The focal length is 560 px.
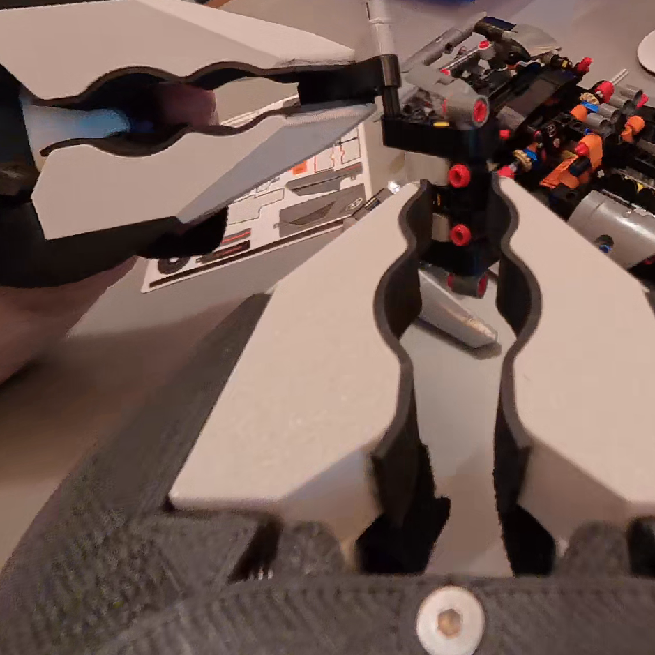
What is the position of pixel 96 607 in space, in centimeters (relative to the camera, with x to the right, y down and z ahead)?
(-2.0, 2.5, 6.6)

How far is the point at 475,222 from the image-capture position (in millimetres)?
137

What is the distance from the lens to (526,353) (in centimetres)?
7.9

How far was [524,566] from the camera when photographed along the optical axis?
202 mm

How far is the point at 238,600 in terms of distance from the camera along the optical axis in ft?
0.19

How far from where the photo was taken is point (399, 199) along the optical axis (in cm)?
11.7

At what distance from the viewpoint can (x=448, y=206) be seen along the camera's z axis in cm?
14.0

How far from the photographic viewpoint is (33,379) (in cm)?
37.6

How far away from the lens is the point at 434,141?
0.14 metres

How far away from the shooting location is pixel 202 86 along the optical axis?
0.17 meters
